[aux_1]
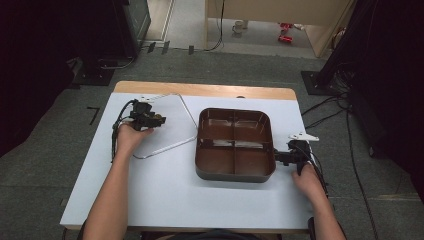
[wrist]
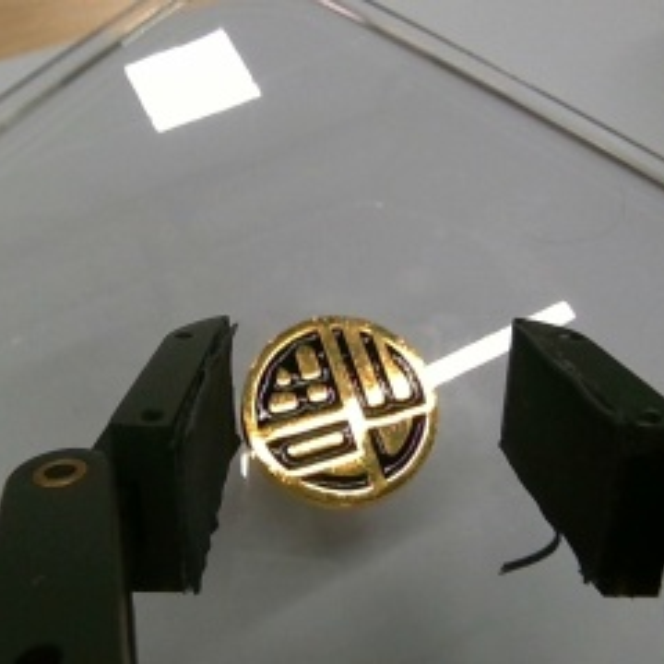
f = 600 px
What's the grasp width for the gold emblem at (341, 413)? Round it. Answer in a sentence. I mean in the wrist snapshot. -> For the gold emblem at (341, 413), the width is 3 centimetres.
